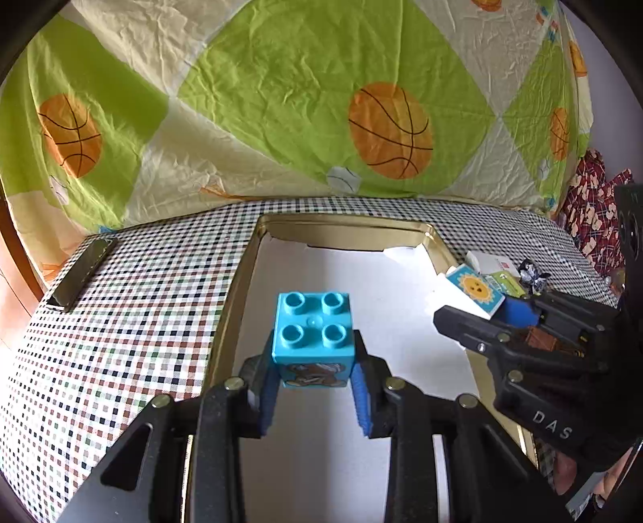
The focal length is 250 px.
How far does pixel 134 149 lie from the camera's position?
0.256 m

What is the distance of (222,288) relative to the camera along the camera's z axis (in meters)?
0.244

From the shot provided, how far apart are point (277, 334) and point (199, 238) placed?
0.275 meters

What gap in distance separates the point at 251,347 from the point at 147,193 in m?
0.309

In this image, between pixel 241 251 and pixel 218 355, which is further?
pixel 241 251

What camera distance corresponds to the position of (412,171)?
363 millimetres

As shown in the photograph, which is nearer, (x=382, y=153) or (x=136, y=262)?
(x=136, y=262)

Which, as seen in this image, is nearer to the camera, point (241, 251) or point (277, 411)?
point (277, 411)

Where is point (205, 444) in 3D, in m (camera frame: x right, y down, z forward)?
(-0.029, 0.045, 0.049)

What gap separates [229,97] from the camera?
245 millimetres

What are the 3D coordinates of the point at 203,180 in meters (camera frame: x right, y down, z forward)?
(-0.170, -0.145, 0.331)

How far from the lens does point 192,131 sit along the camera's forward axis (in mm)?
276

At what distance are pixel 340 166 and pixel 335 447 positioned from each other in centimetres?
35.6

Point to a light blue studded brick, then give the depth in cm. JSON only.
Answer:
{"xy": [312, 330], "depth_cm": 9.4}

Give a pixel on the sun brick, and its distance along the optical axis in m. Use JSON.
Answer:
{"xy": [474, 290], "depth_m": 0.122}

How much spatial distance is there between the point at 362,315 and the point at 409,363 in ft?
0.201

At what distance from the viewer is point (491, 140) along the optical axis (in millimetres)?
332

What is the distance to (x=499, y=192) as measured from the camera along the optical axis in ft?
1.372

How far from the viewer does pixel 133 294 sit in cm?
23.0

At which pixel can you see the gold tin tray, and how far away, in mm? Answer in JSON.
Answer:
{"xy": [241, 282], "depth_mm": 204}

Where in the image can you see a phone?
[80,274]
